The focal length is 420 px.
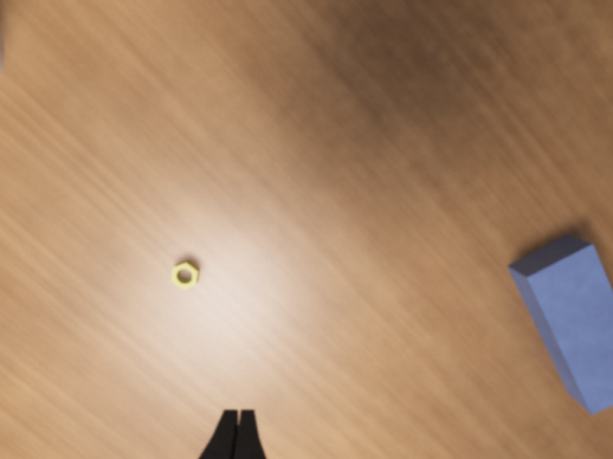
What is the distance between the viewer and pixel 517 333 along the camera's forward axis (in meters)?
0.24

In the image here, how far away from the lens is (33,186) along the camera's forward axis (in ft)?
0.68

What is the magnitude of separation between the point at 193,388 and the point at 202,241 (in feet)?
0.29

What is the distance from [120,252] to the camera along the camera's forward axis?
0.714 feet

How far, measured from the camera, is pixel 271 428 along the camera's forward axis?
0.802 feet

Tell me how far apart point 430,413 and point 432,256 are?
0.314ft

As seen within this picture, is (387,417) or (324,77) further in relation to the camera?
(387,417)

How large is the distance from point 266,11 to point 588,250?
18.7cm

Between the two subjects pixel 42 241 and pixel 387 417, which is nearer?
pixel 42 241

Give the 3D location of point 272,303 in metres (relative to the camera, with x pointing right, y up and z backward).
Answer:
(-0.019, -0.040, -0.228)

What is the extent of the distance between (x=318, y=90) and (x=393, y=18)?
0.04 metres

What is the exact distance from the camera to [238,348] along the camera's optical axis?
23.2 centimetres

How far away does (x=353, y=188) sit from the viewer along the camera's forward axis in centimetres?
21.7

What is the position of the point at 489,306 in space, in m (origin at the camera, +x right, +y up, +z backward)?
(0.099, -0.043, -0.234)

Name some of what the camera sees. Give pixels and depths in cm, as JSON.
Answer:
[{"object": "block", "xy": [580, 323], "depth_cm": 21.7}, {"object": "nut", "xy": [180, 279], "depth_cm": 21.9}]

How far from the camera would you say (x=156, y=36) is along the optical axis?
197 millimetres

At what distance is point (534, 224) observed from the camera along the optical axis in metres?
0.23

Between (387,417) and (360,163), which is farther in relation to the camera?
(387,417)
